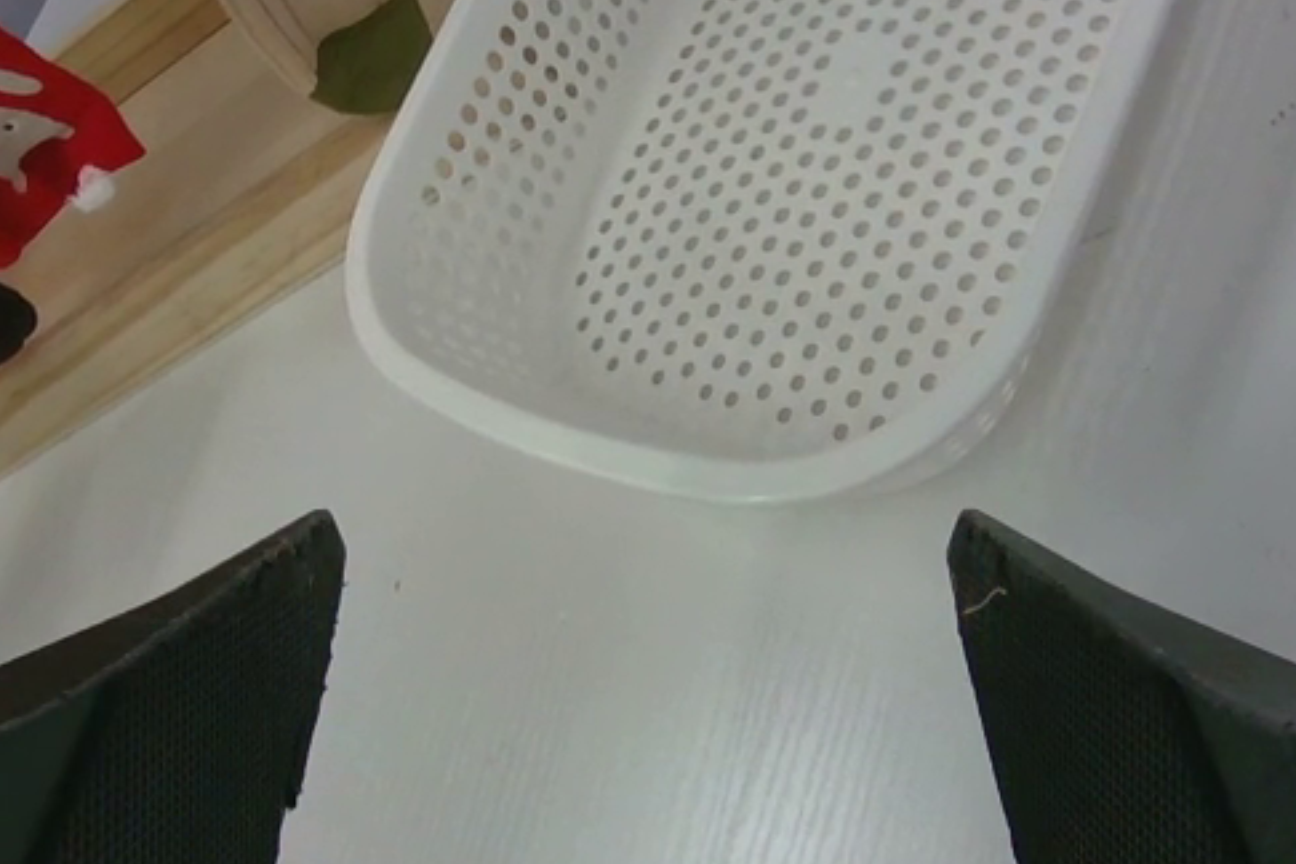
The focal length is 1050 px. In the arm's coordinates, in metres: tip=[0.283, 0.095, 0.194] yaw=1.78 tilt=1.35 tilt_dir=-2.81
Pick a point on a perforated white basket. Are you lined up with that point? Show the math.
Perforated white basket: at (740, 174)
Going straight down, the gripper lands at: (942, 714)
Offset right in the image ≈ -0.049 m
Offset up in the image ≈ 0.202 m
Image right, in the arm's axes = (cos(yaw), sin(yaw)) = (cos(1.78), sin(1.78)) = (-0.208, 0.978)
Image up, in the arm's axes = (-sin(yaw), cos(yaw)) = (-0.978, -0.208)
Move = offset right × image right + offset up × image up = -0.049 × (-0.208, 0.978) + 0.202 × (-0.978, -0.208) = (-0.187, -0.090) m
New position = tip + move = (0.283, 0.095) + (-0.187, -0.090) = (0.096, 0.005) m
Length of the move = √((-0.187)² + (-0.090)²) = 0.208 m
Lined up (within 0.02 m)? 0.208 ≥ 0.02, so no
